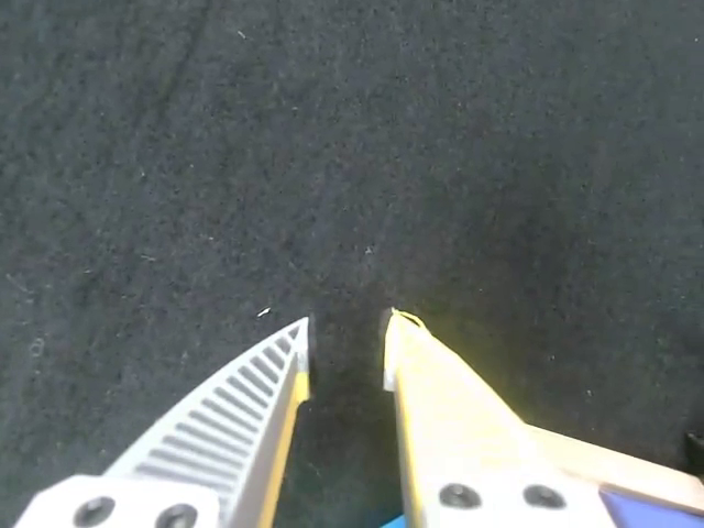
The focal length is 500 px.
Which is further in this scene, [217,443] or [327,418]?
[327,418]

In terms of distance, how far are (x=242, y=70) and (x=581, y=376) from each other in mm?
159

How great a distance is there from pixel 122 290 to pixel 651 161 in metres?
0.200

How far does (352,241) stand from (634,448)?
0.411 ft

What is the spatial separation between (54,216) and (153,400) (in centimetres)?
6.3

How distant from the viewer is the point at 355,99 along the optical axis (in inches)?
6.96

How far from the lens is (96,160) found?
0.514 ft

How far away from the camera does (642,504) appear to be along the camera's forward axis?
16.0cm

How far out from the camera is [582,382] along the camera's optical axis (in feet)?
0.586

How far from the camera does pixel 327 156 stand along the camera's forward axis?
17.2cm

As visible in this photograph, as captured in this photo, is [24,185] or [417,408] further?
[24,185]

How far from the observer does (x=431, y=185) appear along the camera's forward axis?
0.178 m

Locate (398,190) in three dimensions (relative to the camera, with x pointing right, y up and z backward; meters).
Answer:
(0.021, 0.023, -0.175)

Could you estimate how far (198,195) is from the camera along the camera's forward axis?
0.161 m

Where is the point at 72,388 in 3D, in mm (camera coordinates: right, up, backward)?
(-78, -38, -146)

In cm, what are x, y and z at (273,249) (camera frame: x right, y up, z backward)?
(-2.2, 0.3, -16.4)

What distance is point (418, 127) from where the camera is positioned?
0.180 metres

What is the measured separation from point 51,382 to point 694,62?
26.9 centimetres

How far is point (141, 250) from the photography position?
0.511 ft

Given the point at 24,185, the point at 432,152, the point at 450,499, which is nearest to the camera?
the point at 450,499

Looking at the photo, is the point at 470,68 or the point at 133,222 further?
the point at 470,68

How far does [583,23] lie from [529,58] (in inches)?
1.21

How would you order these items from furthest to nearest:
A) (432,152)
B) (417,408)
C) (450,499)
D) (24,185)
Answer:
(432,152), (24,185), (417,408), (450,499)
